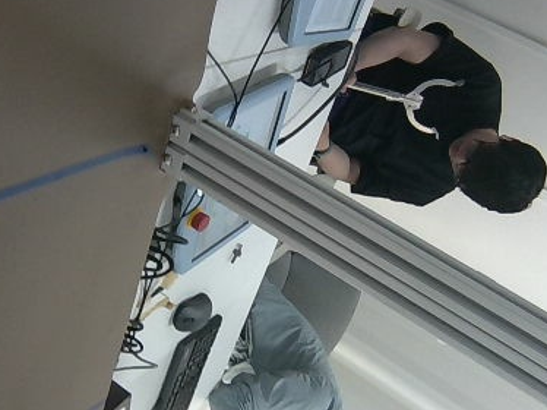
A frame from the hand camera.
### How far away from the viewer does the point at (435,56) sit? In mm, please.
Somewhere near 1894 mm.

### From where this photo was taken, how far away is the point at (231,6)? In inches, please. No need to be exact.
Close to 33 in.

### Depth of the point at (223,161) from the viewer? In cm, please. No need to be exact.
62 cm, roughly.

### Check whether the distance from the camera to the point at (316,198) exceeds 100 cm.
no

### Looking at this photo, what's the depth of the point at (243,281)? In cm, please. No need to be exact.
Somewhere near 144 cm.

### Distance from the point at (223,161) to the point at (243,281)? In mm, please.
Looks like 850 mm.

